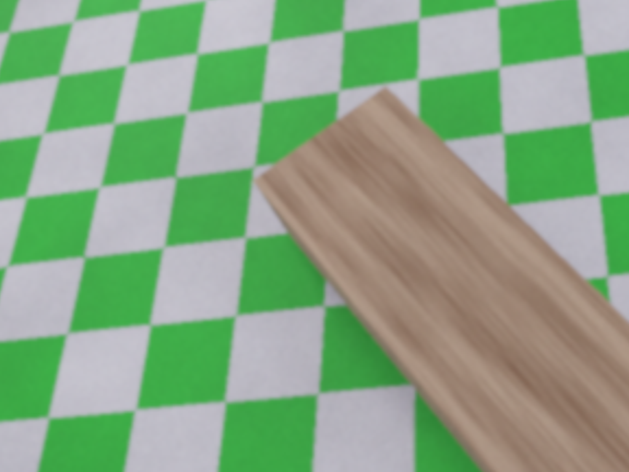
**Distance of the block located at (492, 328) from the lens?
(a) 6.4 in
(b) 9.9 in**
(a) 6.4 in

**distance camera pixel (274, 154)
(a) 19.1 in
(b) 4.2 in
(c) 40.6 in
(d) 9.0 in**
(d) 9.0 in

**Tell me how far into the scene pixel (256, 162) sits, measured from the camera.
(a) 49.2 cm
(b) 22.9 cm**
(b) 22.9 cm

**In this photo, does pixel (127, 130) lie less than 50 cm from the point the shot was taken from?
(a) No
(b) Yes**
(b) Yes

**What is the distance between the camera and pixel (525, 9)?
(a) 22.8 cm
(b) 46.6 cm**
(a) 22.8 cm

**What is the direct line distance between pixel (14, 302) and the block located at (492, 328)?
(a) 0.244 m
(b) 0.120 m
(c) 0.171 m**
(b) 0.120 m

